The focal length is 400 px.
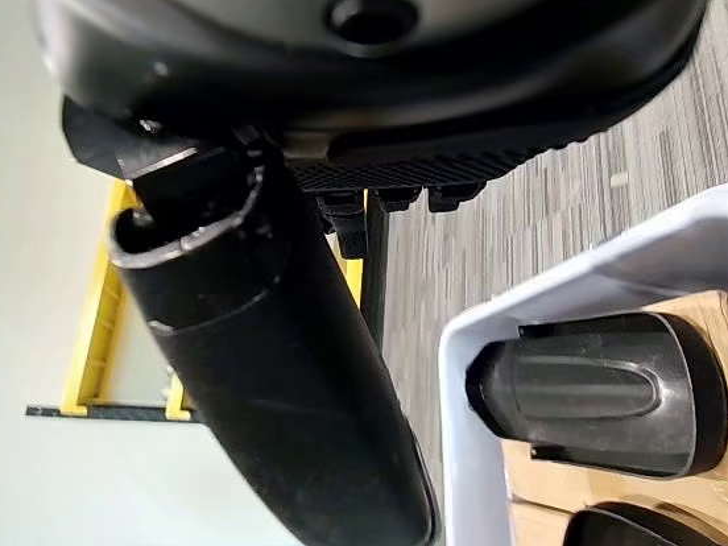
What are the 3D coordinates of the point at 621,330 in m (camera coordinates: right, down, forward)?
(0.224, 0.050, 0.360)

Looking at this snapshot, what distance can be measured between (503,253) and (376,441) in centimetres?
114.3

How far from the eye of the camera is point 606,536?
32.4 centimetres

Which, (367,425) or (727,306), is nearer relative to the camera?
(367,425)

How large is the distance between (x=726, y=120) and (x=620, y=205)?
20.3 centimetres

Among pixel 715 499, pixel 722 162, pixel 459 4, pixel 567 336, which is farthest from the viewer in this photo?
pixel 722 162

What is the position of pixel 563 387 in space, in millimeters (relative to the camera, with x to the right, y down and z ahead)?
(194, 112, 398)

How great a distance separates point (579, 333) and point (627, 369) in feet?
0.182

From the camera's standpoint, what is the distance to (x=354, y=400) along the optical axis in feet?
0.224

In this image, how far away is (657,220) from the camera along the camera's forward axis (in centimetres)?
29.5

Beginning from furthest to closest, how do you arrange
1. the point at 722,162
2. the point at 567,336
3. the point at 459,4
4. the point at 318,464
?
the point at 722,162, the point at 567,336, the point at 318,464, the point at 459,4

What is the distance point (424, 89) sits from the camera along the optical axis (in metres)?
0.051

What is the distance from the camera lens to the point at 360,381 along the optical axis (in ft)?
0.228

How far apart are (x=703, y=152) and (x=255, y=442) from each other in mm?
888

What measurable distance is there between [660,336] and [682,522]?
0.451ft

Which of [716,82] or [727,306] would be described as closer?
[727,306]

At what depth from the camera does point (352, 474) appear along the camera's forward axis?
0.071 metres

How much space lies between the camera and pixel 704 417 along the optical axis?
0.980 feet

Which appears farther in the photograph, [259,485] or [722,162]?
[722,162]

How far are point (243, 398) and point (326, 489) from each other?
0.98 inches

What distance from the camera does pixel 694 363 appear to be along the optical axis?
30.9 centimetres

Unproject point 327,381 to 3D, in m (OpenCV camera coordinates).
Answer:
(-0.006, 0.018, 0.065)

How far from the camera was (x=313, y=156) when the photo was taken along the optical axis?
6.2 cm
